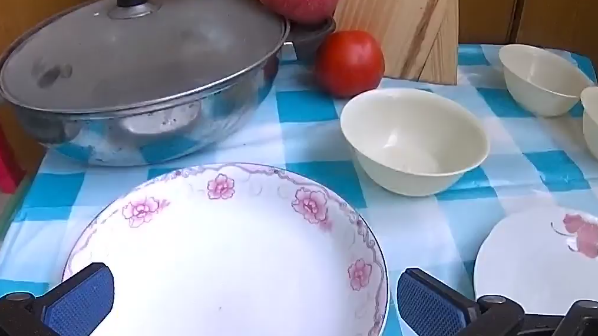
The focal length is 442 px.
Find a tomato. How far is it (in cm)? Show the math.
Pixel: (348, 61)
Opposite edges: (315, 65), (384, 62)
Span in pixels = √((384 - 315)² + (65 - 62)²) = 69 px
Physical span ≈ 6.7 cm
Distance = focal length × physical span / span in pixels = 442 × 6.7 / 69 = 42.9 cm
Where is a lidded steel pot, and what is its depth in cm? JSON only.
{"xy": [137, 77], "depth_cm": 29.2}
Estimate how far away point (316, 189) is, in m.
0.281
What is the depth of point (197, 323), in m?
0.238
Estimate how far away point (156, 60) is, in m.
0.304
